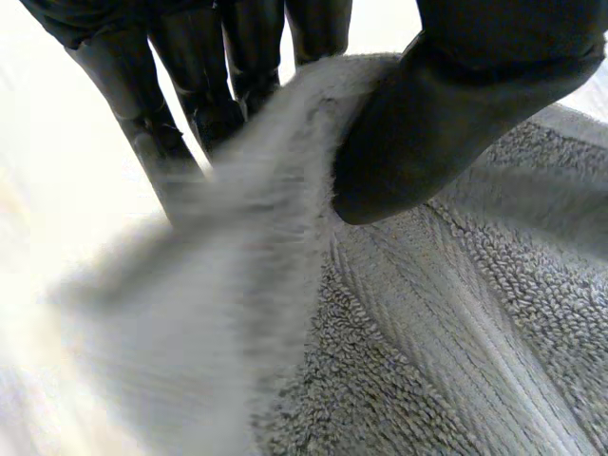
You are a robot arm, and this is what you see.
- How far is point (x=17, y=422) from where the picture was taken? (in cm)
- 40.6 cm
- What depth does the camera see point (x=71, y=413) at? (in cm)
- 41.9 cm
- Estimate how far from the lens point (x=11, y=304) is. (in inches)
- 16.8 in
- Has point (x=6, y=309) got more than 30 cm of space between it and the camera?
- yes
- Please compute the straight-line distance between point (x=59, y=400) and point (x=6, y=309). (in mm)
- 121 mm
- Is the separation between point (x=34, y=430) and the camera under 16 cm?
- no
